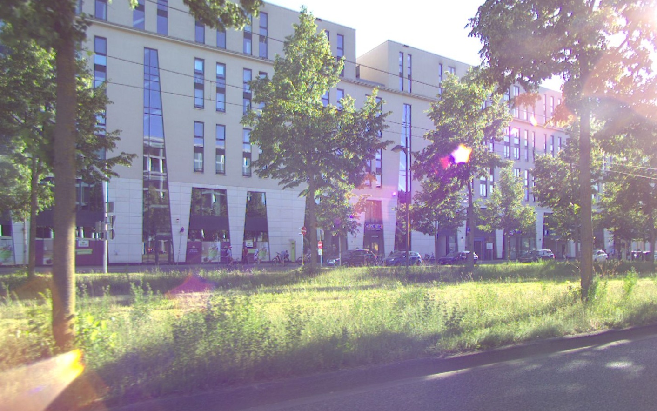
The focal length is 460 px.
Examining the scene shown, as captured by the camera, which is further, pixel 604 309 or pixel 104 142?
pixel 104 142

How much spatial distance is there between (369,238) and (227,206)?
17.9 meters

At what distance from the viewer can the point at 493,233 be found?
6544 centimetres

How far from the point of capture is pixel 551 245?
256 feet

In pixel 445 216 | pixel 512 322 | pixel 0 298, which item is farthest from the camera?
pixel 445 216

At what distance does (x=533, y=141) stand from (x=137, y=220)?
192 ft

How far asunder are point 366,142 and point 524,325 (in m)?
14.1

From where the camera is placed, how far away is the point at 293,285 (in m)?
14.2

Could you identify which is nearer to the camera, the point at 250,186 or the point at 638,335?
the point at 638,335

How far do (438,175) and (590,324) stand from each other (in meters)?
18.9

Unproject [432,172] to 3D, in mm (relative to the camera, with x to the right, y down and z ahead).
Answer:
(5328, -1619, 24068)

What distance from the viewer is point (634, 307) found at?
883 cm

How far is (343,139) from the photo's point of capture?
68.3ft

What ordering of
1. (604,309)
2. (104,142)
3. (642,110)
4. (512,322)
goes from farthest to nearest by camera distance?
(104,142) → (642,110) → (604,309) → (512,322)

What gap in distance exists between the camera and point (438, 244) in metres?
60.7

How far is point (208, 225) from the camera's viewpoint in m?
42.3

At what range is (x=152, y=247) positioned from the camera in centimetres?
4245

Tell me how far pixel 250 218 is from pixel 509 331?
131 ft

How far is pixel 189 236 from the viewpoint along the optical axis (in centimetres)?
4084

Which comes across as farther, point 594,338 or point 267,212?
point 267,212

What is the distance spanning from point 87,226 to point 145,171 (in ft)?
22.0

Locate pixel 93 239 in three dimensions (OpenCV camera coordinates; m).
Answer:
(-19.51, 2.69, 36.89)

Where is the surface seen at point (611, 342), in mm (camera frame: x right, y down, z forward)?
(4251, 1984, 7018)
